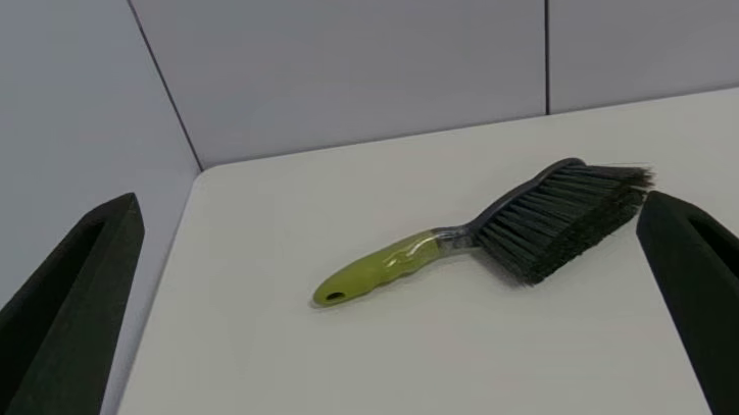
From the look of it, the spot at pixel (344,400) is 50.4 cm from the camera.
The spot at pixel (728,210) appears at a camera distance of 57.5 cm.
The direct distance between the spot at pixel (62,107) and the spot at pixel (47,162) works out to 5.6 cm.
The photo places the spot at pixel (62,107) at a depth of 53.6 cm.
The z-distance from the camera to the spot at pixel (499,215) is 57.8 cm.
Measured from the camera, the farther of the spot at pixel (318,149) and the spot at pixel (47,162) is the spot at pixel (318,149).
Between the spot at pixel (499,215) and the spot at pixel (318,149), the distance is 27.3 cm.
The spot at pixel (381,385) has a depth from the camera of 50.7 cm.
